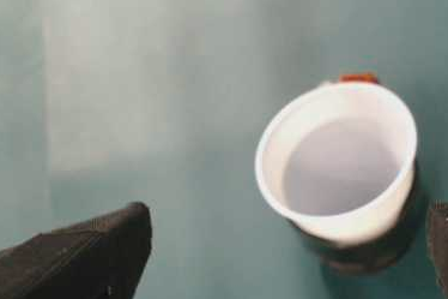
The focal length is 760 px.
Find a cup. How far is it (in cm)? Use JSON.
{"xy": [337, 166], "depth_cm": 40.2}
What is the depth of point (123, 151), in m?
0.487
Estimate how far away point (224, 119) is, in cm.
48.2
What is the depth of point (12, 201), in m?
0.490
